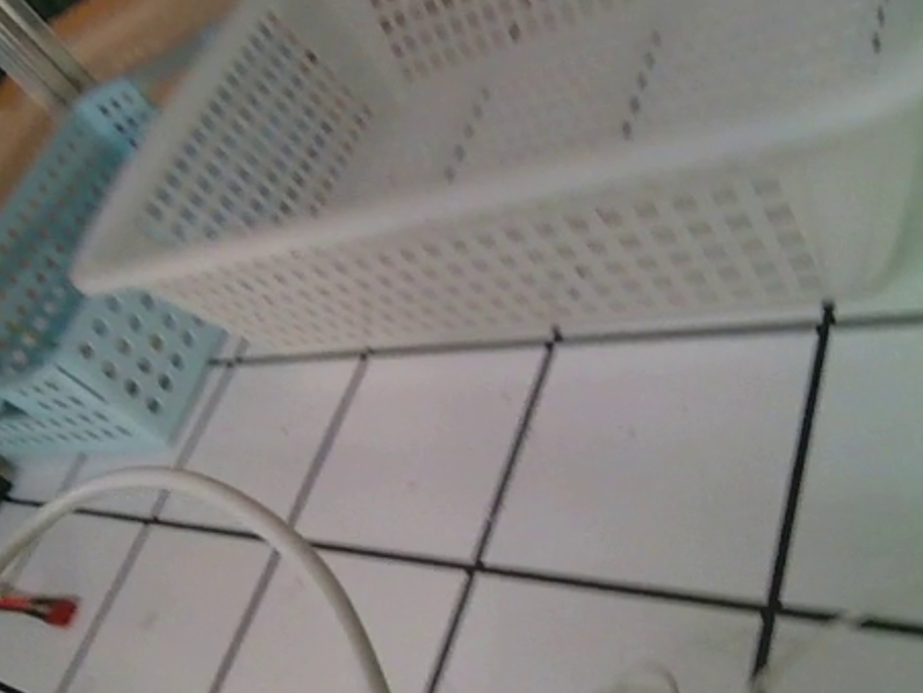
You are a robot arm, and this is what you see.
Could you tell me the width of one of the tiles? A rough figure will do. 9 cm
What is the distance between the camera and the tiles? A rough figure will do. 28 cm
